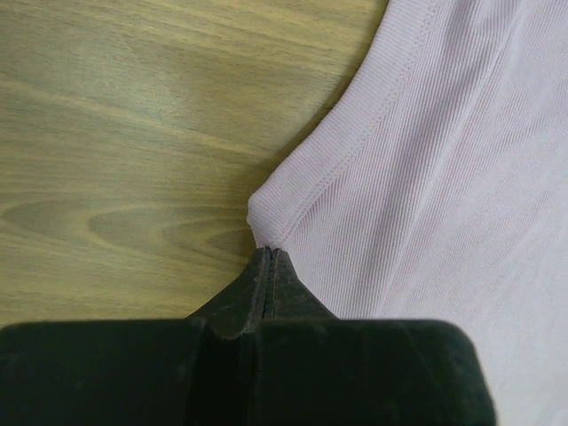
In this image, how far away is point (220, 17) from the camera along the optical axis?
14.7 centimetres

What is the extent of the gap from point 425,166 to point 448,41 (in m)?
0.060

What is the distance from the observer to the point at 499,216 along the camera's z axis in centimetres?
20.6

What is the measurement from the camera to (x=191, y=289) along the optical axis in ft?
0.611

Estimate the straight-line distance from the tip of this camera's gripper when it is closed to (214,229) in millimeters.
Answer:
43

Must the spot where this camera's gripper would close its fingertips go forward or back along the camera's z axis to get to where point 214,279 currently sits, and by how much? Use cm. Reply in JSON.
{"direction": "forward", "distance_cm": 3.7}

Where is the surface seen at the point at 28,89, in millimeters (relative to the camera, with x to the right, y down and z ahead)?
(-107, -53, 142)

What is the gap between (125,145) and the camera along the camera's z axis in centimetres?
15.7

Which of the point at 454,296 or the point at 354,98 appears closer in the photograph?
the point at 354,98

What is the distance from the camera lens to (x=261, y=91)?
15.9 cm

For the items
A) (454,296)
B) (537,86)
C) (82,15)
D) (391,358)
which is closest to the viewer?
(391,358)

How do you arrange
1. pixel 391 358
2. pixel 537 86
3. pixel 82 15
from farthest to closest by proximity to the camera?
pixel 537 86 → pixel 82 15 → pixel 391 358

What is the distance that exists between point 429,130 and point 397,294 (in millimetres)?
95

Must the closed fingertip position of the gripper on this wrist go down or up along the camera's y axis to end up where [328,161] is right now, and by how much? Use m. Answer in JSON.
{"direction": "up", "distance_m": 0.043}

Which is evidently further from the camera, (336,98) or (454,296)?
(454,296)

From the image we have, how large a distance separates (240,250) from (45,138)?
0.102m

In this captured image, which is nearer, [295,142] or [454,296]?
[295,142]

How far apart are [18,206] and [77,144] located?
0.041m

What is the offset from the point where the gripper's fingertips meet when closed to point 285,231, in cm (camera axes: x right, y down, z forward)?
(0.5, -1.0, 1.3)

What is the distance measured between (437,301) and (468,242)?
42 mm

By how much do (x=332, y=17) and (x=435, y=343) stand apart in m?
0.159

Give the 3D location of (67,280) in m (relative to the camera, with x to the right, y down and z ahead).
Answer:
(-0.110, 0.031, 0.172)

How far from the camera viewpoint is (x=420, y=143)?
6.97 inches

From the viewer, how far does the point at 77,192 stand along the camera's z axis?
0.159 m

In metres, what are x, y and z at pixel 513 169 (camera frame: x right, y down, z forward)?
(0.130, -0.028, 0.197)

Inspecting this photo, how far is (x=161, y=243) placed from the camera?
175 mm

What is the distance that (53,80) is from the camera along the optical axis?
0.143 meters
